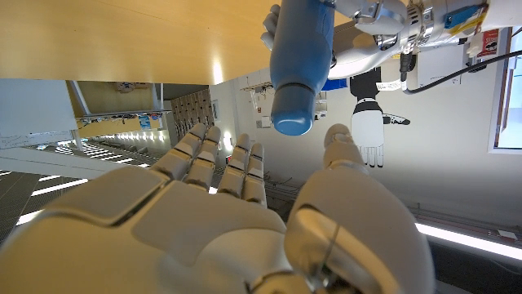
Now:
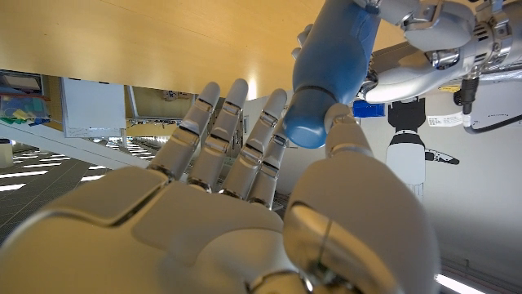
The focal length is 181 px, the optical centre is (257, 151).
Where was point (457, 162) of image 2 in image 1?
[409, 122]
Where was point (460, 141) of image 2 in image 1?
[408, 102]
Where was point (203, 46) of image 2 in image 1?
[158, 29]
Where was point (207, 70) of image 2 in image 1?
[166, 56]
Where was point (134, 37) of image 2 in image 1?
[70, 24]
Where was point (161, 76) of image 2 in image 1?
[112, 66]
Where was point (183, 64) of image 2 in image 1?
[137, 52]
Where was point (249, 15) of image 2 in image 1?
out of view
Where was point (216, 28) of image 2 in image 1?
[170, 10]
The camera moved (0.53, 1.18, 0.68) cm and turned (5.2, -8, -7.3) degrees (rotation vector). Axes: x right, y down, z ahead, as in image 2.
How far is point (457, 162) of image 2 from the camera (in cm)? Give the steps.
Match in image 1: (409, 122)
Lens distortion: small
Corrected for the turn = (409, 122) rotated by (-5.2, 8, 7.3) degrees = (459, 160)
Shift in x = 459 - 457 = 2 px, too small to triangulate
Estimated depth ≈ 339.9 cm
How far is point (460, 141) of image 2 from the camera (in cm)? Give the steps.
Match in image 1: (408, 102)
Lens distortion: small
Corrected for the turn = (408, 102) rotated by (-5.2, 8, 7.3) degrees = (458, 137)
Shift in y = 137 - 141 = -4 px, too small to triangulate
Estimated depth ≈ 338.3 cm
